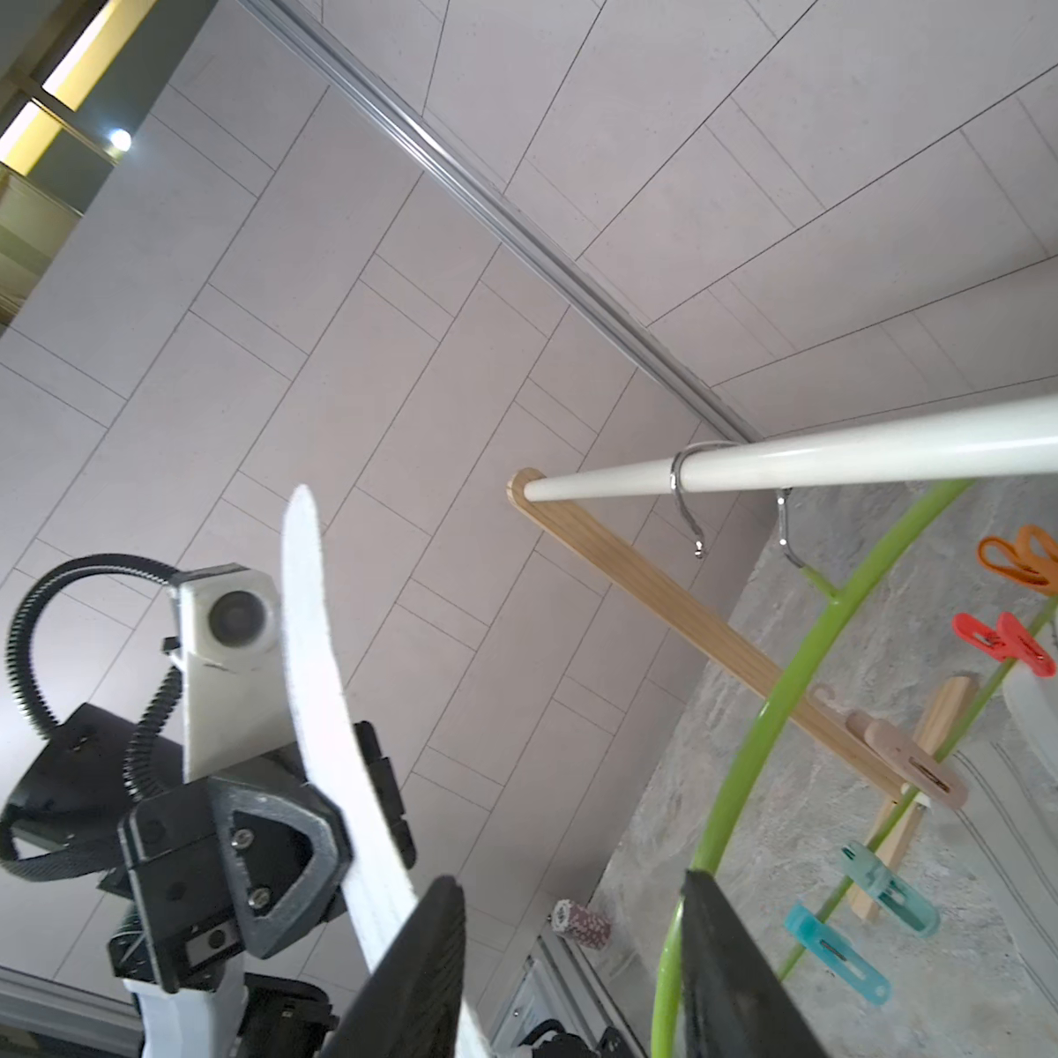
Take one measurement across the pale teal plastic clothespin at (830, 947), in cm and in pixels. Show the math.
Real span ≈ 6.0 cm
Endpoints: (790, 911), (887, 998)
Apparent span = √((887 − 790)² + (998 − 911)²) = 130 px
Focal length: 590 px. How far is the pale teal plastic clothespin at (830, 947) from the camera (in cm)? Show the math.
Depth = focal length × real span / apparent span = 590 × 6.0 / 130 = 27.2 cm
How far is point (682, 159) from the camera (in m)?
0.586
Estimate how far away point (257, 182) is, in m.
0.719
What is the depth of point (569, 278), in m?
0.834
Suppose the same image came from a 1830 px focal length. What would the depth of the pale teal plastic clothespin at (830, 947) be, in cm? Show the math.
Depth = focal length × real span / apparent span = 1830 × 6.0 / 130 = 84.5 cm
